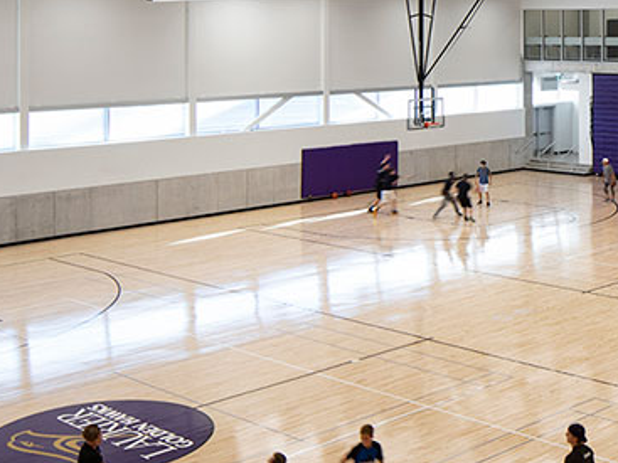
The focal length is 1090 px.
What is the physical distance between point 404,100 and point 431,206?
5.29 m

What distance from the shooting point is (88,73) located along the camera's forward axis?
1175 inches

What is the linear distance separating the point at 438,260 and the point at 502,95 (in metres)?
15.7

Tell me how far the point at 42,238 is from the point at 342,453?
1758 cm

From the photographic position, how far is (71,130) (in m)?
29.9

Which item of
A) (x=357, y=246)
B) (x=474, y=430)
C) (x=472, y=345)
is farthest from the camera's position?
(x=357, y=246)

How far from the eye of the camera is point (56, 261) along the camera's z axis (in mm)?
26466

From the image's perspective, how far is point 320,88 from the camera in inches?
1347

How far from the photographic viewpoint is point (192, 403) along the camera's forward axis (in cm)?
1571

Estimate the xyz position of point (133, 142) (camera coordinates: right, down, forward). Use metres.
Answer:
(-4.59, -2.45, 30.50)

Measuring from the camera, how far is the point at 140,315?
2094cm

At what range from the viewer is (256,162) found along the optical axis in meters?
32.7

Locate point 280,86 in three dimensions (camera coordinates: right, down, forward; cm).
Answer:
(-83, -440, 3346)

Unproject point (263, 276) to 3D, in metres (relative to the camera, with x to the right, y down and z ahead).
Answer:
(-0.89, 0.93, 23.82)

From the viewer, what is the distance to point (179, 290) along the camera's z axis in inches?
901

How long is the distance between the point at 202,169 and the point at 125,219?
2600 mm

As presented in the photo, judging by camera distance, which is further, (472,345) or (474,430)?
(472,345)

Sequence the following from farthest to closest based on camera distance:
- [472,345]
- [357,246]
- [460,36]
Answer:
[460,36] → [357,246] → [472,345]

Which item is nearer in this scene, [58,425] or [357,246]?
[58,425]

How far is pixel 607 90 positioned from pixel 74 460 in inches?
1069

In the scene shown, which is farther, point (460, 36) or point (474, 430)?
point (460, 36)

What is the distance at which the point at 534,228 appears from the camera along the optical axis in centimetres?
2806

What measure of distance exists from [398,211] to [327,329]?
12935 millimetres
